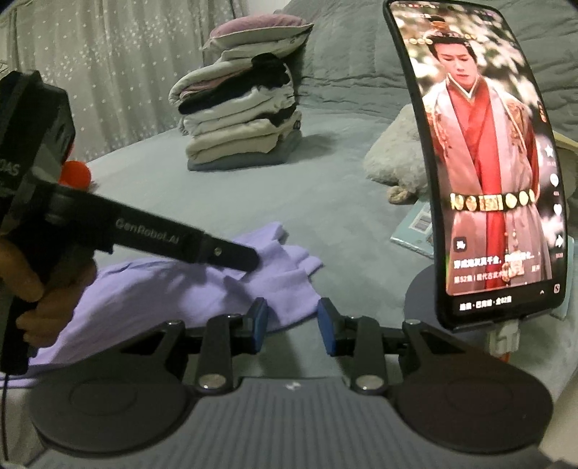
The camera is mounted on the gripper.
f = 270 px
How far from the camera would you say the spot at pixel (324, 158) is?
16.6 inches
Is the spot at pixel (367, 41) more distant from the camera than 20 inches? Write 1 for yes and 0 for no.
1
What's the straight distance from the spot at pixel (445, 99) over to the spot at pixel (324, 158)?
13.3 inches
